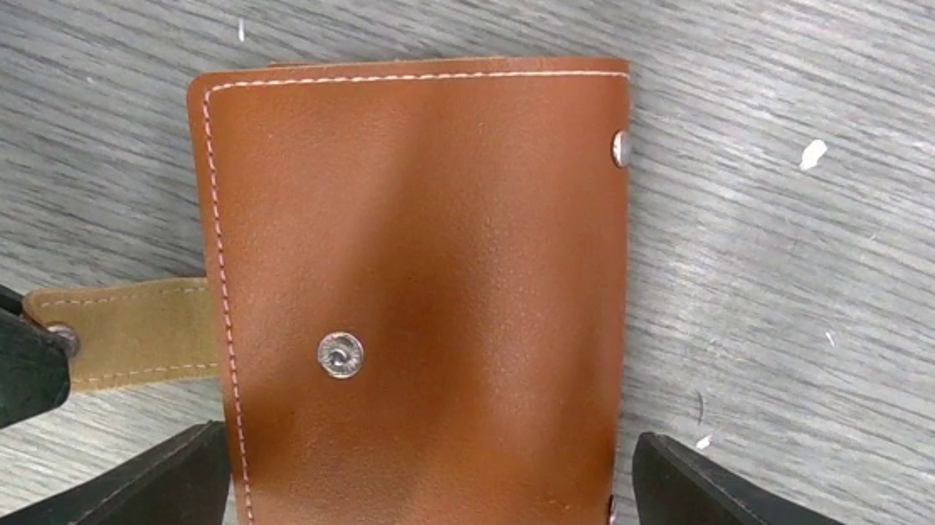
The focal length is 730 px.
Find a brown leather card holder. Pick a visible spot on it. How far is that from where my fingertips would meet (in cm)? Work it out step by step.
Where the fingertips would meet: at (424, 450), depth ≈ 14.9 cm
Brown leather card holder: at (412, 184), depth ≈ 12.9 cm
Ahead = object depth − fingertip depth = 12.9 − 14.9 = -2.0 cm
Right of the fingertips ≈ -0.2 cm
Down from the fingertips ≈ -4.9 cm
Straight-line distance = √(ahead² + right² + down²) = √((-2.0)² + (-0.2)² + (-4.9)²) = 5.3 cm
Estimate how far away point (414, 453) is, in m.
0.142
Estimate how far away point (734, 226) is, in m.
0.146
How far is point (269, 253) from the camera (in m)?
0.134
